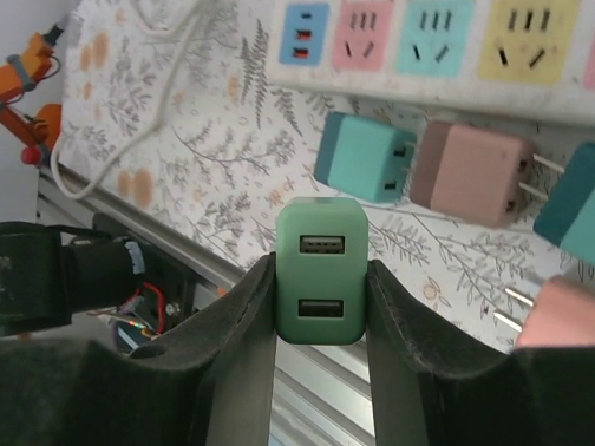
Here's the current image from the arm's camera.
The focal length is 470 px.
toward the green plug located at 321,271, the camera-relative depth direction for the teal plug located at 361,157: closer
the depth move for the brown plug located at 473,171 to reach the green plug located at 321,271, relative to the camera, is closer
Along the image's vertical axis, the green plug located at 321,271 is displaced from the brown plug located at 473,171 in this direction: down.
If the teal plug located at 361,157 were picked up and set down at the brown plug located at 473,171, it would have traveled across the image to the right.
